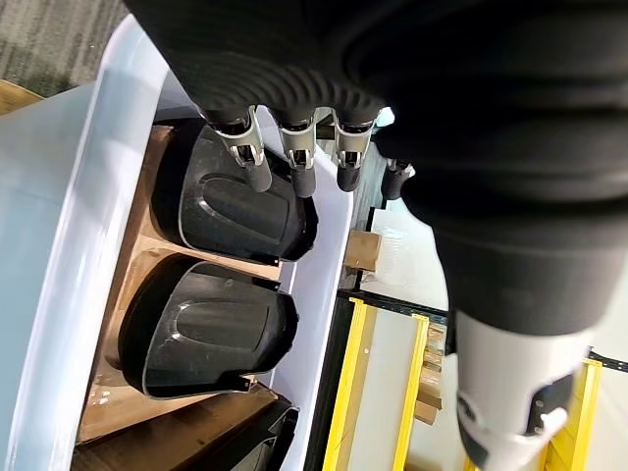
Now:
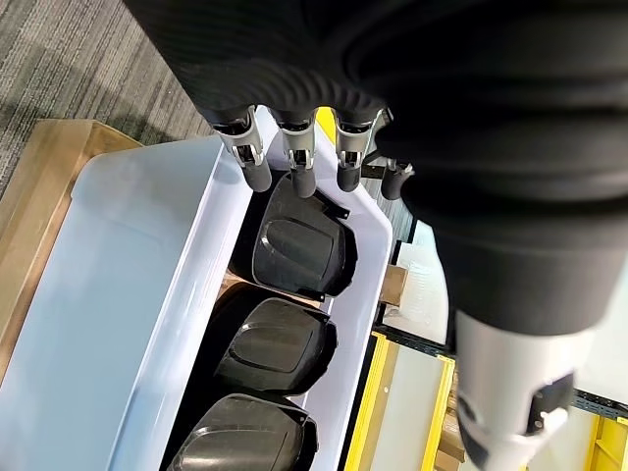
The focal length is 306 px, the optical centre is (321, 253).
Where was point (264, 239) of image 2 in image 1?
[201, 201]
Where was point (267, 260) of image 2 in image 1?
[207, 224]
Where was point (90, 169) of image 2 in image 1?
out of view
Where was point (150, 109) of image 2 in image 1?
[71, 67]
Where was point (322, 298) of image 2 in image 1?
[276, 263]
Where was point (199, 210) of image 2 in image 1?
[80, 157]
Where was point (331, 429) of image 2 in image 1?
[302, 393]
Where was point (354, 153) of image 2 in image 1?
on the gripper
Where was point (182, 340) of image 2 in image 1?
[78, 314]
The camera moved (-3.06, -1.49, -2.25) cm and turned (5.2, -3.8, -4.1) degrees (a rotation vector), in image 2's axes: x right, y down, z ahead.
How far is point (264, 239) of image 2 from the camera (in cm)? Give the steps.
In image 1: (201, 201)
Lens distortion: small
Without the rotation = (201, 201) rotated by (-5.2, 3.8, 4.1) degrees = (228, 223)
Parallax in x = 228 − 264 = -36 px
Pixels from centre = 228 − 321 = -93 px
Depth = (focal length × move right − pixels from centre × move ahead) ÷ parallax = (306 × (-3.06) − (-93) × (-2.25)) ÷ (-36) = (-936.36 − 209.25) ÷ (-36) = -1145.61 ÷ (-36) = 31.8 cm
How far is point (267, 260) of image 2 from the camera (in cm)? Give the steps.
In image 1: (207, 224)
Lens distortion: small
Without the rotation = (207, 224) rotated by (-5.2, 3.8, 4.1) degrees = (231, 245)
Parallax in x = 231 − 267 = -36 px
Pixels from centre = 231 − 321 = -90 px
Depth = (focal length × move right − pixels from centre × move ahead) ÷ parallax = (306 × (-3.06) − (-90) × (-2.25)) ÷ (-36) = (-936.36 − 202.5) ÷ (-36) = -1138.86 ÷ (-36) = 31.6 cm
